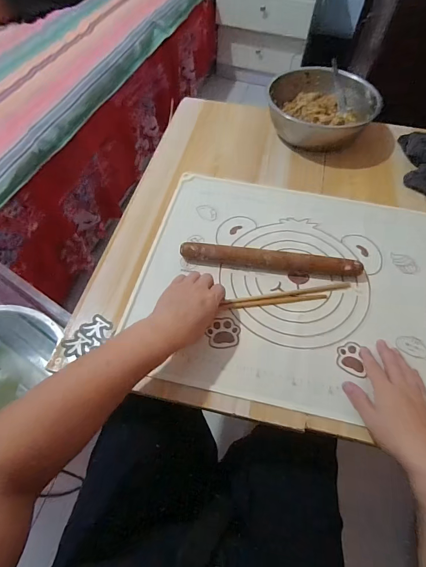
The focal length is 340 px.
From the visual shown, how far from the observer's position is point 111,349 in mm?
360

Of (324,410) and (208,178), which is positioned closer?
(324,410)

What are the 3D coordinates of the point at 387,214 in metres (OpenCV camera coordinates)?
(0.317, -0.125, 0.623)

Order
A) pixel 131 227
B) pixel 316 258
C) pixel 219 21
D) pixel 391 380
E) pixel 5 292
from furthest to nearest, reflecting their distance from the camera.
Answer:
1. pixel 219 21
2. pixel 5 292
3. pixel 131 227
4. pixel 316 258
5. pixel 391 380

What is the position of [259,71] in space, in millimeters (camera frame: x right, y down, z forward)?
(238, -1096, 1772)

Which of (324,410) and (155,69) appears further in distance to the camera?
(155,69)

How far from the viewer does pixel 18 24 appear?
43.58 inches

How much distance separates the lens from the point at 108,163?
1.10 metres

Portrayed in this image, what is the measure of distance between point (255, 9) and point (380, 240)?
58.94 inches

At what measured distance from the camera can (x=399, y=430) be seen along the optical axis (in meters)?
0.38

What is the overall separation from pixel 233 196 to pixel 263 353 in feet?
1.03

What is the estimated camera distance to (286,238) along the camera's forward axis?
59.0cm

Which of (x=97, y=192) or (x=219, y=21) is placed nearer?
(x=97, y=192)

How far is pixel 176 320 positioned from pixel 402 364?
0.982 feet

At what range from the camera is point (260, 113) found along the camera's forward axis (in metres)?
0.79

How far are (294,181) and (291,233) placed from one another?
0.14 meters

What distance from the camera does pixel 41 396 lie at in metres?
0.31

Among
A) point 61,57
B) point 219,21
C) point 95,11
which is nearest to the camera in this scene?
point 61,57

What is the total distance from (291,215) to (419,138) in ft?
1.04

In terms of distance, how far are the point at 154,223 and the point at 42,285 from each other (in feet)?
1.67

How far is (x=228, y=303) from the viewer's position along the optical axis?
1.695 feet

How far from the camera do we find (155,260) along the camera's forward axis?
0.56 m

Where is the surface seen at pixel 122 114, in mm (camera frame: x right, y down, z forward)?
(-295, -547, 1110)
